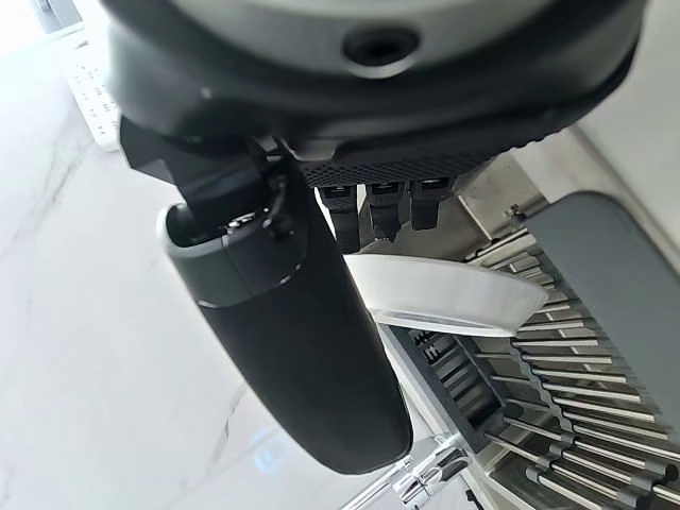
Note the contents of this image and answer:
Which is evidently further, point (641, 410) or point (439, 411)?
point (439, 411)

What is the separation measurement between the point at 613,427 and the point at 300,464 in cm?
40.0

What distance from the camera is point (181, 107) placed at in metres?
0.045

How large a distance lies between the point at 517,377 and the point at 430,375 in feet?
0.288

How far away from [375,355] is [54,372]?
60.5 centimetres

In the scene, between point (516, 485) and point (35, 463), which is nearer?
point (516, 485)

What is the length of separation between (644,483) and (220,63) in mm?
309

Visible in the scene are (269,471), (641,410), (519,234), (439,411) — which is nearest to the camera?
(519,234)

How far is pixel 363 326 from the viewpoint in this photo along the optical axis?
0.220 feet

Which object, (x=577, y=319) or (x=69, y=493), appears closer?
(x=577, y=319)

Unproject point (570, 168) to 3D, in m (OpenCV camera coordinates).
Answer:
(0.069, -0.029, 0.096)

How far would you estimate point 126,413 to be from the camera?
46.9cm

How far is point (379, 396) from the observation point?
0.229ft

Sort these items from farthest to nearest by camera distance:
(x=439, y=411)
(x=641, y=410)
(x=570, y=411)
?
(x=439, y=411), (x=570, y=411), (x=641, y=410)

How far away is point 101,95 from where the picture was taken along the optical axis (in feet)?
1.818

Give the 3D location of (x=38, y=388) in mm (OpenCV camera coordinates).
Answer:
(-442, 181, 464)

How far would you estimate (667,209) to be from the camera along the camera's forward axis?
0.081 metres

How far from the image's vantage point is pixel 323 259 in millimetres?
61

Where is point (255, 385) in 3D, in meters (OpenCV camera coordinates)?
(-0.017, 0.025, 0.066)

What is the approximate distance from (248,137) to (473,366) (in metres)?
0.385

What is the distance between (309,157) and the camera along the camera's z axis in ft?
0.198

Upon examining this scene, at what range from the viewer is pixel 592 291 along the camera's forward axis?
0.338 feet

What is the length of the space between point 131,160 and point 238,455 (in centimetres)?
52.7
